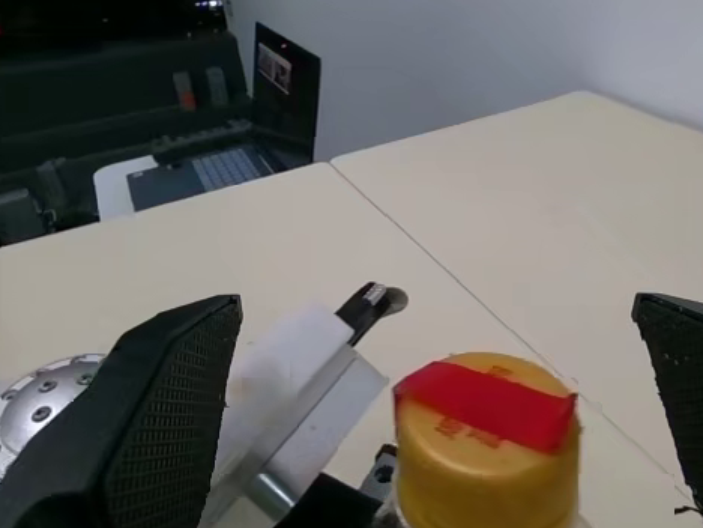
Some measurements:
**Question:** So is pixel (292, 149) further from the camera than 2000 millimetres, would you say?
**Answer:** No.

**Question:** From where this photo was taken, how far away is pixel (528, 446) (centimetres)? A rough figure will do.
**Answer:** Approximately 8 centimetres.

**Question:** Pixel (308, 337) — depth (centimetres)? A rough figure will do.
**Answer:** Approximately 13 centimetres.

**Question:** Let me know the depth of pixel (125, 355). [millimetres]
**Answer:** Approximately 74 millimetres.

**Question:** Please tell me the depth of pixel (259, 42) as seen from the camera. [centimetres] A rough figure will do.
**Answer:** Approximately 98 centimetres.

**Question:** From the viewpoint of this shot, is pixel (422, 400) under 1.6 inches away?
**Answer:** No.

